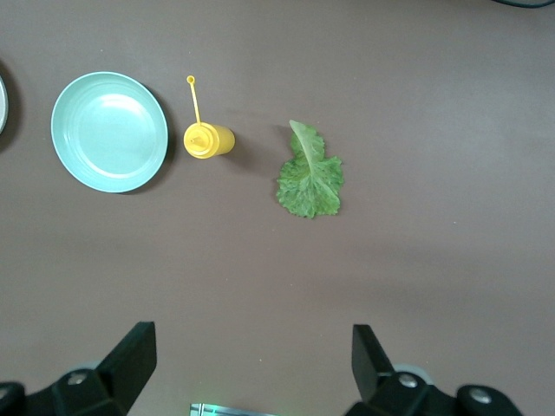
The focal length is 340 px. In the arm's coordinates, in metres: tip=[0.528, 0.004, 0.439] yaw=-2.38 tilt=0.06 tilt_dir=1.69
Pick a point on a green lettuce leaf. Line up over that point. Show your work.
Green lettuce leaf: pixel (310, 178)
Going straight down, the gripper lands at: (279, 203)
Offset right in the image ≈ 0.053 m
Offset up in the image ≈ 0.044 m
Image right, in the arm's axes = (cos(yaw), sin(yaw)) = (cos(-2.38), sin(-2.38)) = (-0.724, -0.690)
Image up, in the arm's axes = (-sin(yaw), cos(yaw)) = (0.690, -0.724)
Move = offset right * image right + offset up * image up = 0.053 * (-0.724, -0.690) + 0.044 * (0.690, -0.724) = (-0.008, -0.068) m
Target = tip + move = (0.528, 0.004) + (-0.008, -0.068) = (0.520, -0.064) m
Length of the move = sqrt((-0.008)^2 + (-0.068)^2) = 0.068 m
Lined up before the move (within 0.02 m)? 0.068 >= 0.02, so no
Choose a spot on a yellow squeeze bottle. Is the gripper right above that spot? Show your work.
Yellow squeeze bottle: pixel (206, 140)
Going straight down, the gripper lands at: (279, 203)
Offset right in the image ≈ -0.089 m
Offset up in the image ≈ 0.104 m
Image right, in the arm's axes = (cos(yaw), sin(yaw)) = (cos(-2.38), sin(-2.38)) = (-0.724, -0.690)
Image up, in the arm's axes = (-sin(yaw), cos(yaw)) = (0.690, -0.724)
Move = offset right * image right + offset up * image up = -0.089 * (-0.724, -0.690) + 0.104 * (0.690, -0.724) = (0.136, -0.014) m
Target = tip + move = (0.528, 0.004) + (0.136, -0.014) = (0.664, -0.010) m
Length of the move = sqrt(0.136^2 + (-0.014)^2) = 0.137 m
Lined up (within 0.02 m)? 0.137 >= 0.02, so no
